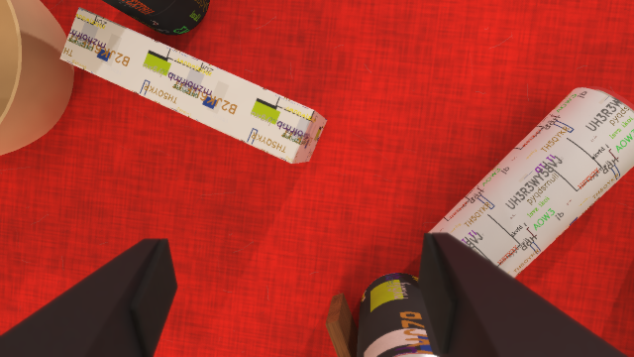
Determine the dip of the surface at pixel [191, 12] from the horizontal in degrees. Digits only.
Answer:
90
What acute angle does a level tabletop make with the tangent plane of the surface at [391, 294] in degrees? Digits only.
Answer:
90
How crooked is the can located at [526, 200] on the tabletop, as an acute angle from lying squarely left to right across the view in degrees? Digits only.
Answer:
46
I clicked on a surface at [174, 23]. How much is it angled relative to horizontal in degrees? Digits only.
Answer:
90
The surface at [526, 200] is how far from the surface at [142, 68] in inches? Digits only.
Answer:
8.7
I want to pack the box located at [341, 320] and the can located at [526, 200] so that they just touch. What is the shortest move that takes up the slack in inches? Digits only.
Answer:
2.5
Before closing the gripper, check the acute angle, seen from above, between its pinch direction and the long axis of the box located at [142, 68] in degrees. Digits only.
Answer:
25
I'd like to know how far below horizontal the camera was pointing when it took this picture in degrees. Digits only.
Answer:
83
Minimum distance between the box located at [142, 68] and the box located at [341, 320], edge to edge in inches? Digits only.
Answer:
3.7
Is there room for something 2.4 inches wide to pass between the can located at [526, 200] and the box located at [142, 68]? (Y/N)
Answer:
Y
